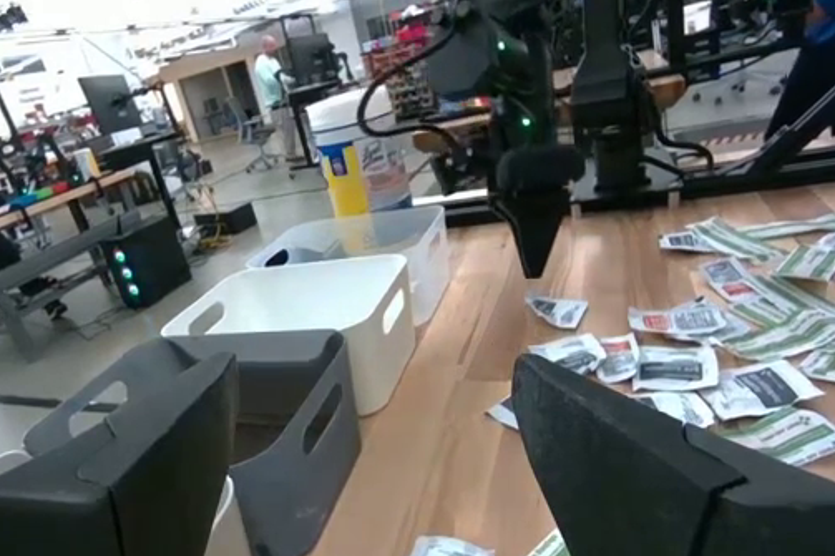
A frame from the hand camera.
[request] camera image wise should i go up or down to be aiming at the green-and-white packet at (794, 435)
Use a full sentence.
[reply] To line up on the green-and-white packet at (794, 435), the camera view shows the gripper should go down.
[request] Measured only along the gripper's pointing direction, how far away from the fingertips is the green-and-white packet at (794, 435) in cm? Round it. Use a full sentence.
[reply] Depth-wise, along the approach, the green-and-white packet at (794, 435) lies in front of the fingers by 15 centimeters.
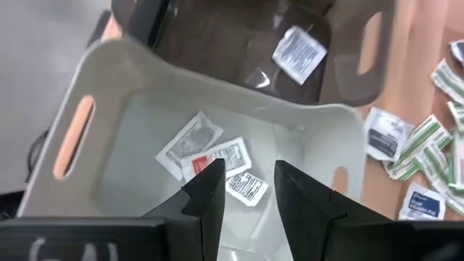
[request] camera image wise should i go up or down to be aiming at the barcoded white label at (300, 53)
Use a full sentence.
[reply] To line up on the barcoded white label at (300, 53), the camera view shows the gripper should go up.
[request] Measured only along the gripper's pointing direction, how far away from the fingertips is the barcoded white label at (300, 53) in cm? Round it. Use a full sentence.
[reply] Depth-wise, along the approach, the barcoded white label at (300, 53) lies in front of the fingers by 16 centimeters.
